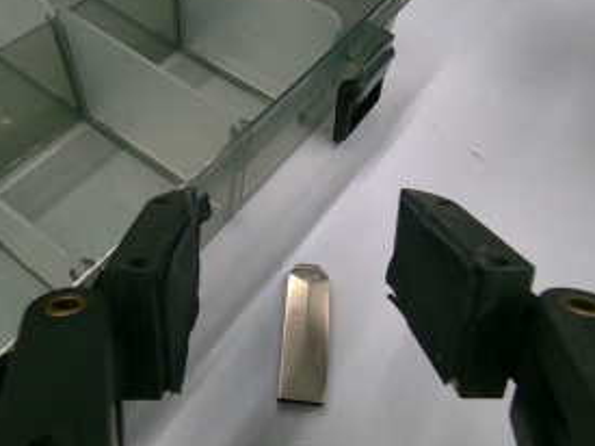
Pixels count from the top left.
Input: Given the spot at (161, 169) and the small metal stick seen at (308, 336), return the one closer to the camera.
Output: small metal stick seen at (308, 336)
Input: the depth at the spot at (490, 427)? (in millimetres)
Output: 124
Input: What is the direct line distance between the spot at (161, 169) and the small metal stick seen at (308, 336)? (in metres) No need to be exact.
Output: 0.07
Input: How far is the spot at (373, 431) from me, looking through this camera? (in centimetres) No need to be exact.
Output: 12
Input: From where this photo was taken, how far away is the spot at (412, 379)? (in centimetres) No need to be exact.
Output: 13
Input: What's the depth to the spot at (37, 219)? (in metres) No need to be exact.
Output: 0.13
